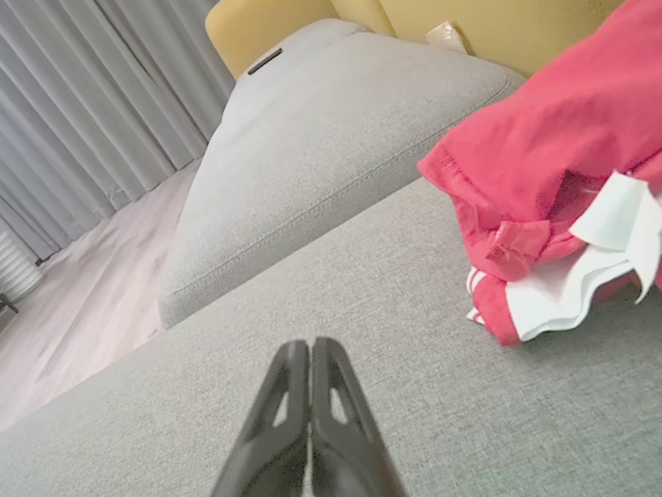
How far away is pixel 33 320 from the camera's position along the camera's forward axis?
2605 millimetres

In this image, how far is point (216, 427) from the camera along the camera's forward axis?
27.7 centimetres

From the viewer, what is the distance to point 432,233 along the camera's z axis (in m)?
0.332

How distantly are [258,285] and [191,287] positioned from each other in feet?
0.900

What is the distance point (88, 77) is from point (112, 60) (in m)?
0.204

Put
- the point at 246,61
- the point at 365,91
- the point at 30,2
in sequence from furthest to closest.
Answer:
the point at 30,2
the point at 246,61
the point at 365,91

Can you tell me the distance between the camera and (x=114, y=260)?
2664mm

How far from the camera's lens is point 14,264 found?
323.5 cm

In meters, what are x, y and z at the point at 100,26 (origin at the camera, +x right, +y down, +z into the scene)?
(-1.467, -1.404, 3.503)

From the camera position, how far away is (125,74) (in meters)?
3.624

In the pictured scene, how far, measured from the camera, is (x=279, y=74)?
5.117ft

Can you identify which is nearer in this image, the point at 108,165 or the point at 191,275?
the point at 191,275

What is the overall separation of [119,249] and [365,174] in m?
2.471

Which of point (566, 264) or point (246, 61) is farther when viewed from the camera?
point (246, 61)

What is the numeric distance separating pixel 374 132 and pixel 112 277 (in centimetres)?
205.2

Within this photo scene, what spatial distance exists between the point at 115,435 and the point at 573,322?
282mm

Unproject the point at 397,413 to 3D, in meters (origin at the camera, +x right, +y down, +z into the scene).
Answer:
(0.028, 0.069, 0.220)

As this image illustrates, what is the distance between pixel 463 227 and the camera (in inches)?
11.70

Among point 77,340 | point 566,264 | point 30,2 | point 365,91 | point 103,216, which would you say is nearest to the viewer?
point 566,264

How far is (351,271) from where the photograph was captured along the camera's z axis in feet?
1.134

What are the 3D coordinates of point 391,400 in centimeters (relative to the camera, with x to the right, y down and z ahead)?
(2.6, 6.6, 22.8)

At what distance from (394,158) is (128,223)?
293.3cm

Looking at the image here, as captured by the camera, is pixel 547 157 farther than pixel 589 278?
Yes
